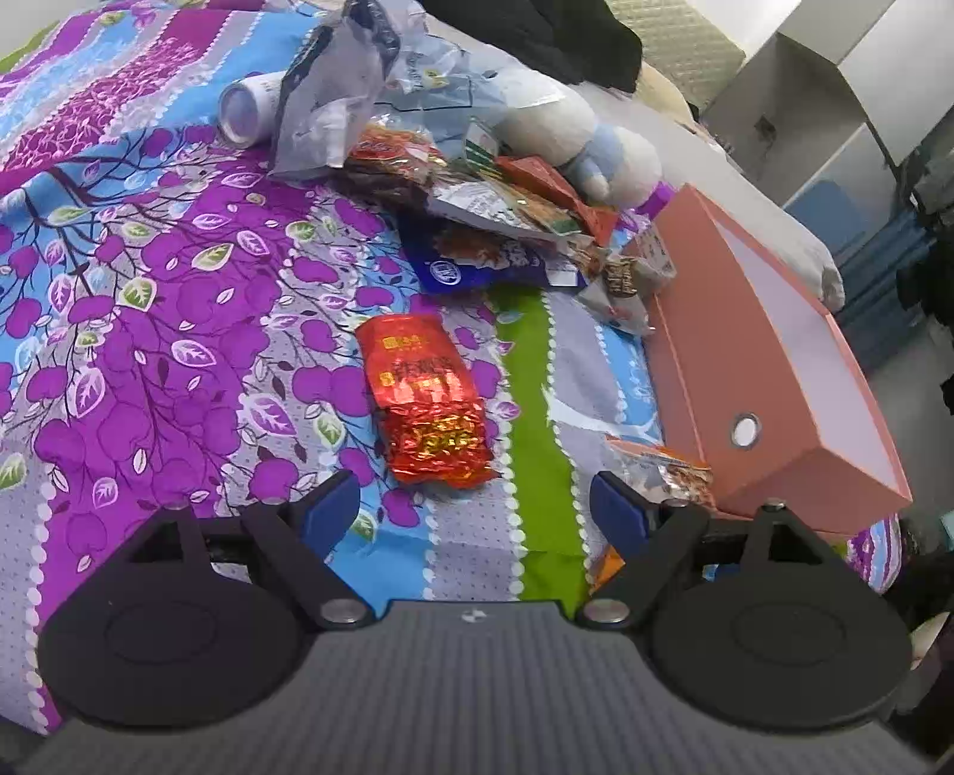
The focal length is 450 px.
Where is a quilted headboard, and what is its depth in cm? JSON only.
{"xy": [684, 44], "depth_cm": 141.3}
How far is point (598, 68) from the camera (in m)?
0.764
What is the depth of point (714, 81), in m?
1.541
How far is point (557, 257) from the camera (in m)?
0.350
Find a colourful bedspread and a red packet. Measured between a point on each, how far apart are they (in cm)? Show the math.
Colourful bedspread: pixel (183, 302), depth ≈ 18.8 cm
Red packet: pixel (429, 402), depth ≈ 20.9 cm
Difference in the image plane ≈ 13.4 cm
Depth difference = 20.9 - 18.8 = 2.1 cm
Distance = √(difference in the image plane² + depth difference²) = √(13.4² + 2.1²) = 13.6 cm
